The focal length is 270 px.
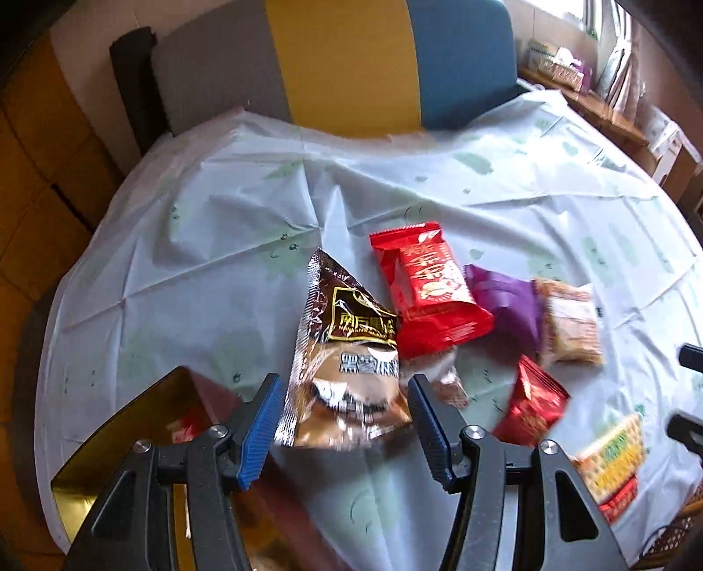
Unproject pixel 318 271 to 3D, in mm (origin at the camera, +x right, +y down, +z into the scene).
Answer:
(-17, -23, 169)

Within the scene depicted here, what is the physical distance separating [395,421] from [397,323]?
0.187 ft

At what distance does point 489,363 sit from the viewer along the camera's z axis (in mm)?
160

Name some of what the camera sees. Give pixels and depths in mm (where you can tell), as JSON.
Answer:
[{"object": "shiny red packet", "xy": [532, 400], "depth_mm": 122}, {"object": "clear biscuit packet", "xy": [571, 325]}]

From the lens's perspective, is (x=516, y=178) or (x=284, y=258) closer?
(x=284, y=258)

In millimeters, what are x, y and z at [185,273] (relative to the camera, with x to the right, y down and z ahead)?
(-158, -33, 232)

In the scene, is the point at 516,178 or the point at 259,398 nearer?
the point at 259,398

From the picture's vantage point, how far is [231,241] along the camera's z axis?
0.240 meters

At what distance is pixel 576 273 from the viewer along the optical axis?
0.184 metres

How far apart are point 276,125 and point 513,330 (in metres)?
0.610

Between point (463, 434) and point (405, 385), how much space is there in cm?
7.0

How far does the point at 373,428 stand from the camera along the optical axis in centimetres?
12.8

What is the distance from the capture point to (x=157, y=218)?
27.2cm

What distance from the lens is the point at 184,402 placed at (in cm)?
15.3

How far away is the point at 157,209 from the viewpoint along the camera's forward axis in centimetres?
27.9

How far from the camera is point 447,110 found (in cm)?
60.2

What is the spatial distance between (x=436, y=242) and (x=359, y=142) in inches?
21.94

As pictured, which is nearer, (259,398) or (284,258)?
(259,398)
